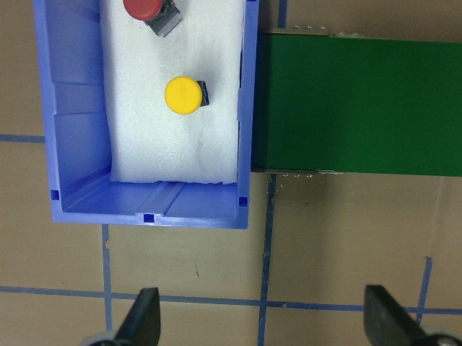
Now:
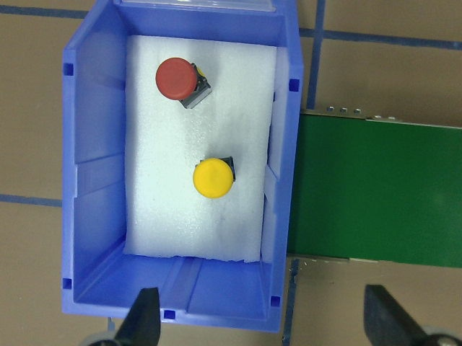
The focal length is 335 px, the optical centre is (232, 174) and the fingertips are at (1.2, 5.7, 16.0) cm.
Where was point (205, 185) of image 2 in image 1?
[176, 100]
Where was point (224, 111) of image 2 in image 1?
[196, 38]
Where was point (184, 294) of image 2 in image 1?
[163, 204]
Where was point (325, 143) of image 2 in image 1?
[291, 61]
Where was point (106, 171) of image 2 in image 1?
[86, 98]
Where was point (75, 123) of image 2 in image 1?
[49, 43]
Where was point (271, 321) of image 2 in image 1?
[240, 219]
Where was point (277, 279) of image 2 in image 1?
[244, 181]
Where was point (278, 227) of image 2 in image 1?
[241, 132]
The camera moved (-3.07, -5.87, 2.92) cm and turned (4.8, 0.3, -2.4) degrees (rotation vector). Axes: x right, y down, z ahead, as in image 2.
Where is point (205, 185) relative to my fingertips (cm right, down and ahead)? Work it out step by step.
In image 1: (176, 100)
Lens distortion: small
With the camera's turn undone = (176, 100) rotated by (-4.8, -0.3, 2.4) degrees = (178, 127)
Parallax in y = 127 - 185 = -58 px
Pixels from centre = 127 - 174 = -47 px
Depth = (focal length × move down - pixels from centre × move ahead) / parallax = (335 × (-5.87) - (-47) × 2.92) / (-58) = (-1966.45 - (-137.24)) / (-58) = -1829.21 / (-58) = 31.5 cm
Right of the camera = (x - centre x) × depth / focal length = (205 - 232) × 31.5 / 335 = -2.5 cm
Down from the camera = (y - centre y) × depth / focal length = (185 - 174) × 31.5 / 335 = 1.0 cm
Offset = (right, down, depth) - fingertips = (-2.5, 1.0, 31.5) - (1.2, 5.7, 16.0) = (-3.7, -4.7, 15.5) cm
Is that point where the fingertips would close? no
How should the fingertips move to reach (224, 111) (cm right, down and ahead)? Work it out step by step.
In image 1: (196, 38)
Lens distortion: small
With the camera's turn undone = (196, 38) rotated by (-4.8, -0.3, 2.4) degrees = (200, 68)
Parallax in y = 68 - 111 = -43 px
Pixels from centre = 68 - 174 = -106 px
Depth = (focal length × move down - pixels from centre × move ahead) / parallax = (335 × (-5.87) - (-106) × 2.92) / (-43) = (-1966.45 - (-309.52)) / (-43) = -1656.93 / (-43) = 38.5 cm
Right of the camera = (x - centre x) × depth / focal length = (224 - 232) × 38.5 / 335 = -0.9 cm
Down from the camera = (y - centre y) × depth / focal length = (111 - 174) × 38.5 / 335 = -7.2 cm
Offset = (right, down, depth) - fingertips = (-0.9, -7.2, 38.5) - (1.2, 5.7, 16.0) = (-2.1, -12.9, 22.5) cm
Is that point where the fingertips would close? no
